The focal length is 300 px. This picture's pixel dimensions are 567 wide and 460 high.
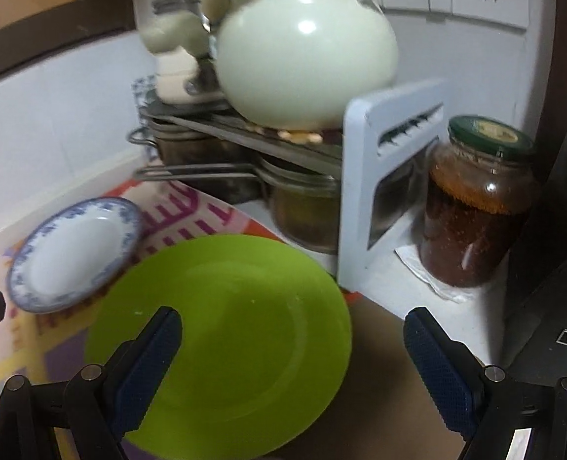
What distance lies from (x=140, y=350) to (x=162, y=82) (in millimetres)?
333

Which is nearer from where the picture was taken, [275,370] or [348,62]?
[348,62]

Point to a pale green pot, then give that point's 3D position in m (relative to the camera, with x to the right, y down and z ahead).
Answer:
(306, 53), at (0.013, -0.109, 0.166)

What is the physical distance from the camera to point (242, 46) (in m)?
0.179

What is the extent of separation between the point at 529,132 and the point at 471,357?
0.280 metres

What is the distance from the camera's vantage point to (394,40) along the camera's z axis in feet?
0.609

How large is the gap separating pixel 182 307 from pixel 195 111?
0.201m

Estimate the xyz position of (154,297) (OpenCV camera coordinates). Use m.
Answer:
(-0.118, 0.062, 0.257)

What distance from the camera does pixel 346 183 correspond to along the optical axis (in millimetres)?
181

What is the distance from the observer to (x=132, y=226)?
0.338 m

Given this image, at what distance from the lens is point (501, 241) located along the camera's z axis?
7.83 inches

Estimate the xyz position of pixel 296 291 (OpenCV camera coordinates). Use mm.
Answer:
(11, 51, 250)

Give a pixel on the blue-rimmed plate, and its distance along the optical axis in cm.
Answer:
(74, 261), 30.7 cm

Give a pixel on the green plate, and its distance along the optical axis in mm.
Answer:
(219, 347), 221 mm

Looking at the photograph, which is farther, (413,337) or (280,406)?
(280,406)

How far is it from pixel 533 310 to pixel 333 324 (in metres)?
0.147

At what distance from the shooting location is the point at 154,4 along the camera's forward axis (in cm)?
27.4

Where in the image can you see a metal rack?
(269, 140)

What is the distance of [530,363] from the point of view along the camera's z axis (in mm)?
135

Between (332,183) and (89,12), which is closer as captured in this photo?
(332,183)

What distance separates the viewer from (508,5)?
165 mm
